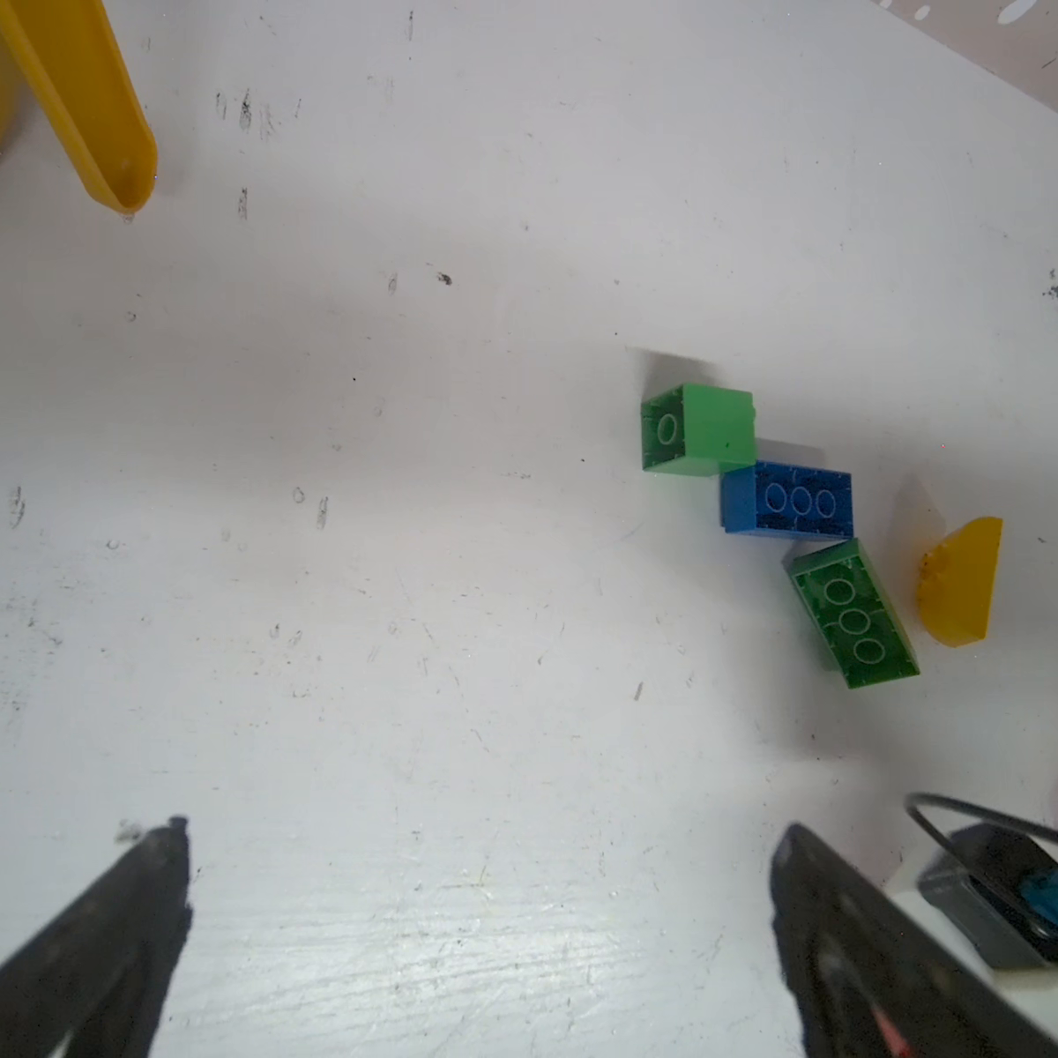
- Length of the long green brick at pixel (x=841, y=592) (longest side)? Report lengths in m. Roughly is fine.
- 0.07 meters
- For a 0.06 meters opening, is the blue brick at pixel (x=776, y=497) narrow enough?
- yes
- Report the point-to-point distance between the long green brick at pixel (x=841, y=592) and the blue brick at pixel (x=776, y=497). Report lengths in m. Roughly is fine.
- 0.06 meters
